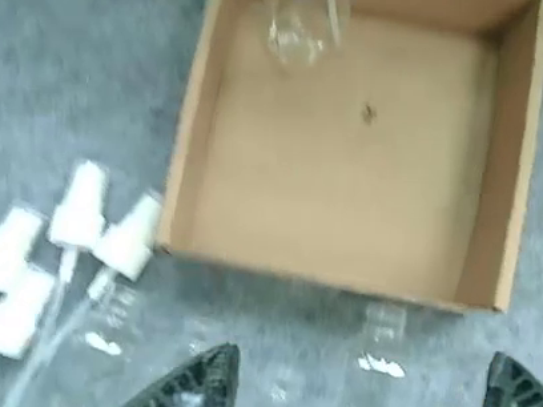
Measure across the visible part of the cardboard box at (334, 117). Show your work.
Actual span: about 15.5 cm
Endpoints: (187, 91), (534, 154)
Span in pixels = sqrt((534 - 187)^2 + (154 - 91)^2) = 353 px
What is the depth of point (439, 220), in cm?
30.1
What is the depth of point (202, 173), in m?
0.30
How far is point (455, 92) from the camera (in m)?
0.31
